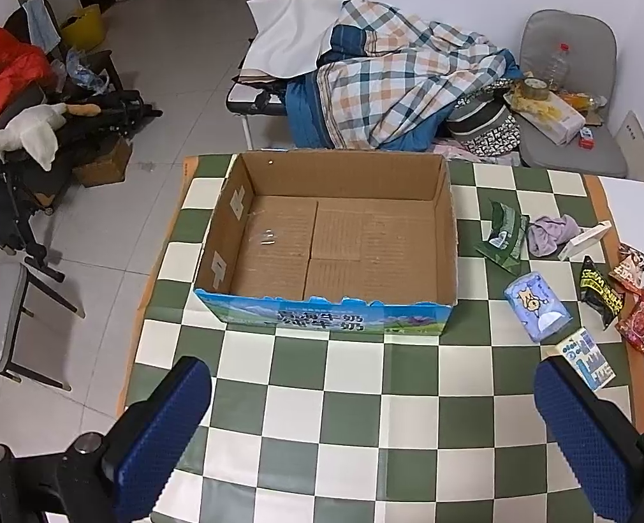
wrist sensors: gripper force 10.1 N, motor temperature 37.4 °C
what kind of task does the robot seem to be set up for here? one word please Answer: packing
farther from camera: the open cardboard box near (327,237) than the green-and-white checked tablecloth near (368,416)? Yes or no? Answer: Yes.
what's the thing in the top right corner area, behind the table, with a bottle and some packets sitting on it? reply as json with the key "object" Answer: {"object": "grey chair"}
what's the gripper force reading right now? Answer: 10.1 N
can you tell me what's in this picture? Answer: an open, nearly empty cardboard box sits on a table with a checked cloth, with snack packets and other small items to the right, two blue-padded gripper fingers in front, and cluttered chairs behind.
